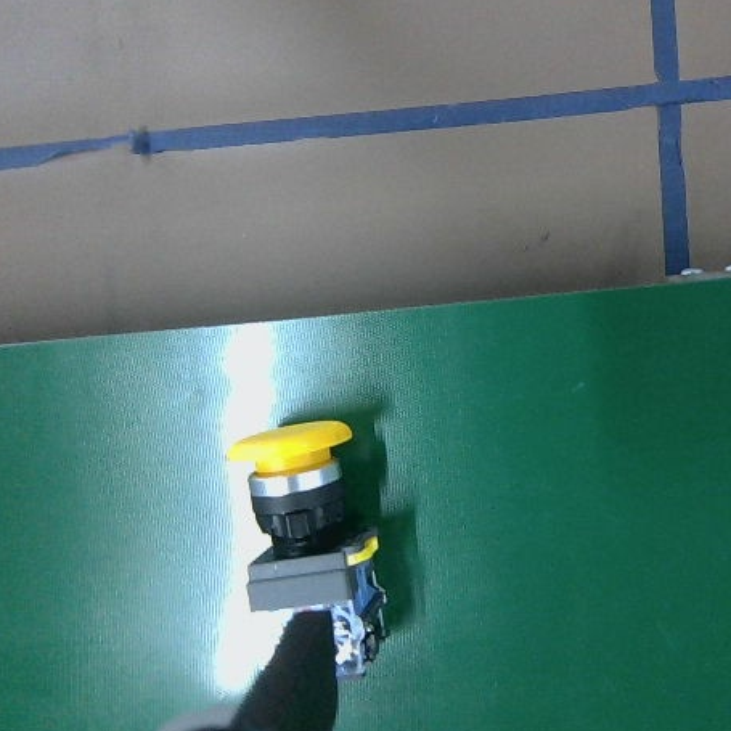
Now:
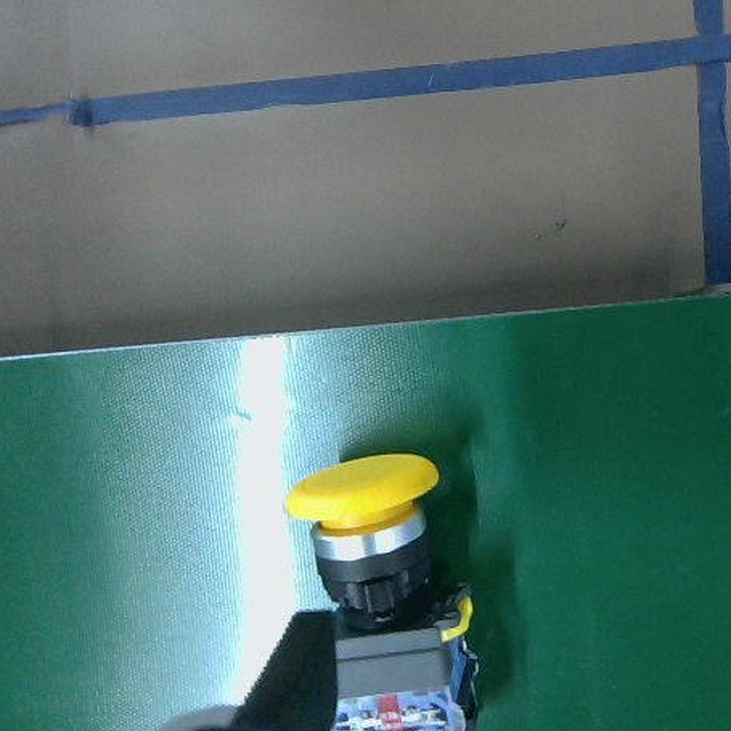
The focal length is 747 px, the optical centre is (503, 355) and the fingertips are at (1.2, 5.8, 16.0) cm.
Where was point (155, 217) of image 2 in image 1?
[197, 231]
